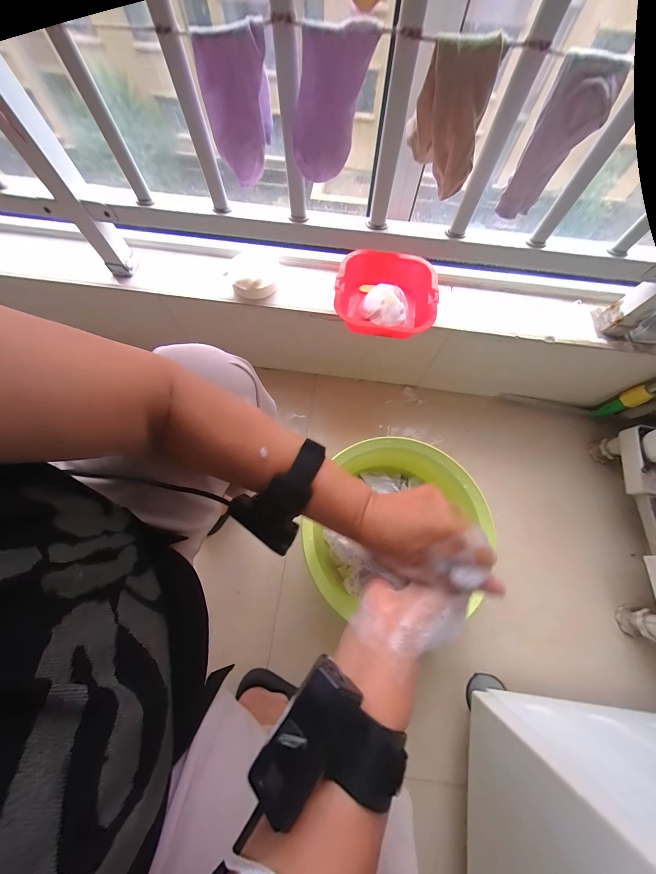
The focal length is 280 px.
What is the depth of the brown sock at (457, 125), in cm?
32.0
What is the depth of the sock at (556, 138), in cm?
32.7
